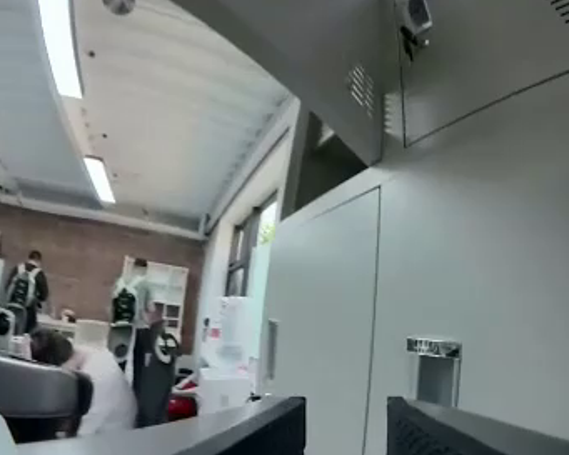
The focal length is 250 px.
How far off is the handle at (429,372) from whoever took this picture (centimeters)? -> About 13.7 centimeters
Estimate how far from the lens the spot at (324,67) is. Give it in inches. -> About 8.2 inches
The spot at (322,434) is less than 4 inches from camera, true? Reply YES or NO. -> NO
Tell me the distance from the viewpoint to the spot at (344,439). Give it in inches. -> About 7.3 inches
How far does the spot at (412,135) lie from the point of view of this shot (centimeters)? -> About 22.4 centimeters
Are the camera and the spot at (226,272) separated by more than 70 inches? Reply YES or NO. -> YES
